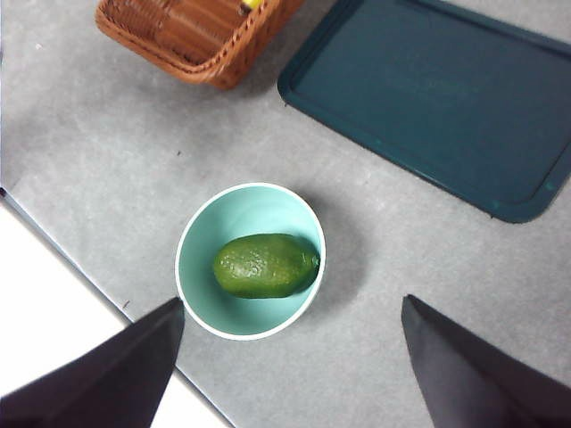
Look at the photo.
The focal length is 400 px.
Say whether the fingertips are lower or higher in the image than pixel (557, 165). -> Lower.
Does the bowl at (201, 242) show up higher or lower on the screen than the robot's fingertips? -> Higher.
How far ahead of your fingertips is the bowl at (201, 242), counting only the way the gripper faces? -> 19.7 cm.
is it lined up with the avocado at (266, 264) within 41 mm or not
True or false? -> False.
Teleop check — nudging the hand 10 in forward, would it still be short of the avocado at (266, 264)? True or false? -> False.
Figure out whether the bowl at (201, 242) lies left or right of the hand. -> Left.
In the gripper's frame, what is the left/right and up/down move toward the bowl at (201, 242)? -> Left: 7.6 cm, down: 7.1 cm.
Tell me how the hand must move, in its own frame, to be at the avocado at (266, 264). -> Left: 2.0 cm, down: 7.3 cm, forward: 16.2 cm.
